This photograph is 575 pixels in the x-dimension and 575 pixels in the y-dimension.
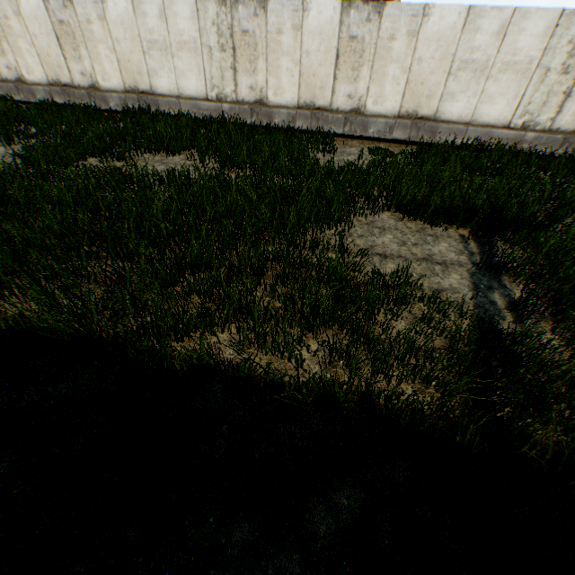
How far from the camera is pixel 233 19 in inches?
383

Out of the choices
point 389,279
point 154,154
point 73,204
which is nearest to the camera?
point 389,279

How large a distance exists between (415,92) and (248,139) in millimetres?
5932

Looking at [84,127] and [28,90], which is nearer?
[84,127]

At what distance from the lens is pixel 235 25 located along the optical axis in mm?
9805

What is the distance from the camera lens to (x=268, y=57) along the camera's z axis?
10141 mm

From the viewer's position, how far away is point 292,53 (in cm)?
992

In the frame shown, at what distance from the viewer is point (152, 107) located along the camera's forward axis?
12078 mm

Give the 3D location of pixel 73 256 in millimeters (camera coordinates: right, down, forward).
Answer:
(-3299, -477, 4426)

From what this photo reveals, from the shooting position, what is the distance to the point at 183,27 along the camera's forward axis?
1016cm

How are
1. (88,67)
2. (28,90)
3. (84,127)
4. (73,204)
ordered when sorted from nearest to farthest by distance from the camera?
(73,204) → (84,127) → (88,67) → (28,90)

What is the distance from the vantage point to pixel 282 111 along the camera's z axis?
11.1m

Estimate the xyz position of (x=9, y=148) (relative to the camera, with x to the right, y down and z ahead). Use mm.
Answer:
(-8229, -4108, 8508)

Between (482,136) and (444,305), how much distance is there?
9491 millimetres

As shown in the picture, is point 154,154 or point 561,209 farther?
point 154,154

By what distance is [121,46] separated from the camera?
1097 centimetres

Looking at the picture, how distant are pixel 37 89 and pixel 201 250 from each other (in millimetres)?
15543

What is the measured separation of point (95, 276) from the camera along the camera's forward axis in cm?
362

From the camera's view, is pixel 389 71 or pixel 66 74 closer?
pixel 389 71

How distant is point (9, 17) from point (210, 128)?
926cm

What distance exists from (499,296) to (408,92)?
348 inches

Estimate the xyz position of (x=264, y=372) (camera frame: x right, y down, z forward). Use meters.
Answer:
(-0.23, 0.85, 2.87)

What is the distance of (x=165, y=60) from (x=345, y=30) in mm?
6716
